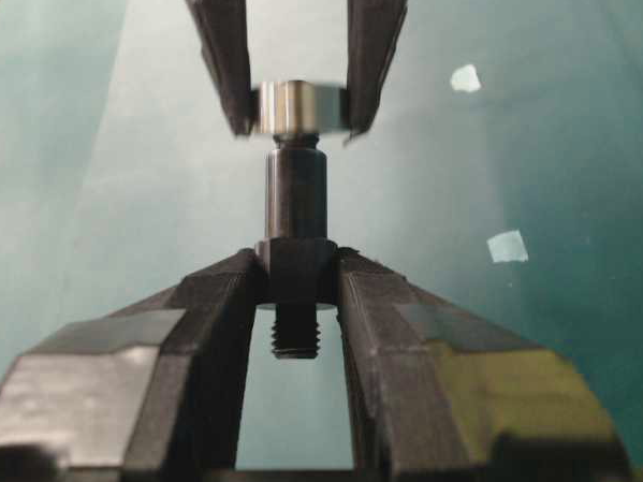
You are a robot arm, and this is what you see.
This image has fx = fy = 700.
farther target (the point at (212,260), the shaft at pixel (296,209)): The point at (212,260)
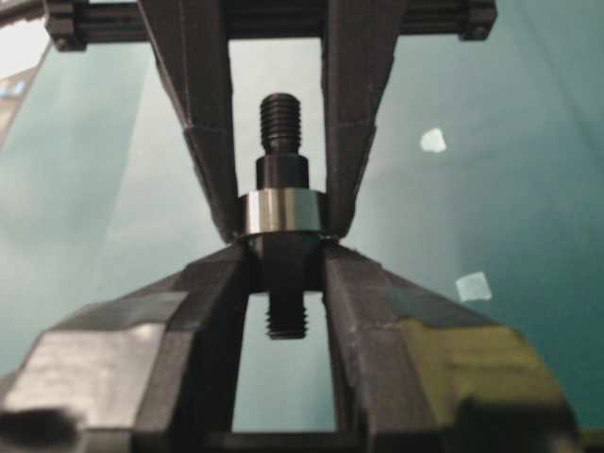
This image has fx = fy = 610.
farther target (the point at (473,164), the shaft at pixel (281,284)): The point at (473,164)
